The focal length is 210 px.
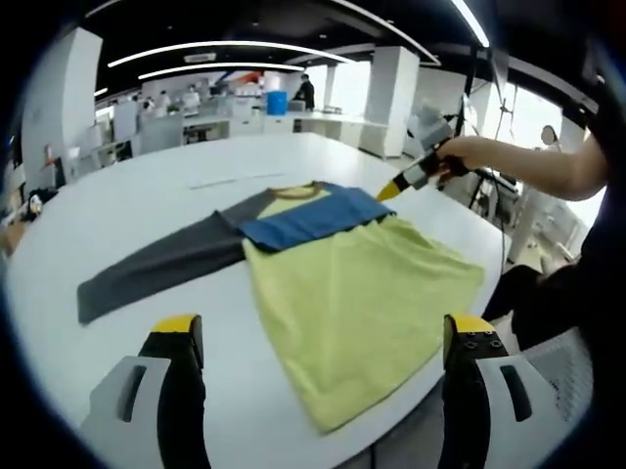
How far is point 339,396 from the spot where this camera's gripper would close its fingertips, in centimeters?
10.5

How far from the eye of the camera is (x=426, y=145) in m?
0.29

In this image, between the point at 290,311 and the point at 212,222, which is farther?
the point at 212,222

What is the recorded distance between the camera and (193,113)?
3011 mm

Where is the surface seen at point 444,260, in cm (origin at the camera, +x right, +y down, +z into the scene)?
(22.2, 5.5, 32.6)

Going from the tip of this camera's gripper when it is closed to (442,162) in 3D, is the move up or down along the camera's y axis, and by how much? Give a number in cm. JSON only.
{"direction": "up", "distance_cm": 16.4}

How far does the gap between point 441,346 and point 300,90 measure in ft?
15.22

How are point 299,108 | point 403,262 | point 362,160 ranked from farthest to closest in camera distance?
point 299,108, point 362,160, point 403,262

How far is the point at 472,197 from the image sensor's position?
142.2 centimetres

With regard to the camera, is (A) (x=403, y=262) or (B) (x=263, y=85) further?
(B) (x=263, y=85)

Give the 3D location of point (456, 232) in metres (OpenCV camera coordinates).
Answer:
(0.320, 0.005, 0.420)

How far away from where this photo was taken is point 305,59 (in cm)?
498.4

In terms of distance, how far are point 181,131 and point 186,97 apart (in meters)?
4.60

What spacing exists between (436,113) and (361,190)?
0.913 feet

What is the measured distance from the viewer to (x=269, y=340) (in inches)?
7.32

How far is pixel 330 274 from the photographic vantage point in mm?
274

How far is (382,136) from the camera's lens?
152.09 inches

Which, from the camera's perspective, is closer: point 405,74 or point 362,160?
point 362,160

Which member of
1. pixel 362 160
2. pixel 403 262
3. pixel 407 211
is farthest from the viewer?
pixel 362 160

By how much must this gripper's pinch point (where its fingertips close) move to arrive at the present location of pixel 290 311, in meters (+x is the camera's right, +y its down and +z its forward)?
(-0.033, 0.041, 0.095)

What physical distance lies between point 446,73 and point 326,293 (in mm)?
5447

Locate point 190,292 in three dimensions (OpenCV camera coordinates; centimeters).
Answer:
(-16.3, 7.8, 21.2)

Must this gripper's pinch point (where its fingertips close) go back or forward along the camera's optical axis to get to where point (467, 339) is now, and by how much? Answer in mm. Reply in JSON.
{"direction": "back", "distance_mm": 54}

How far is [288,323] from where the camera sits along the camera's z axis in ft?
0.67

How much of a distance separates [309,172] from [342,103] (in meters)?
5.80

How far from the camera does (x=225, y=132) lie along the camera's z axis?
2139 millimetres

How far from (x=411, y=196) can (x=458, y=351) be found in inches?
21.26
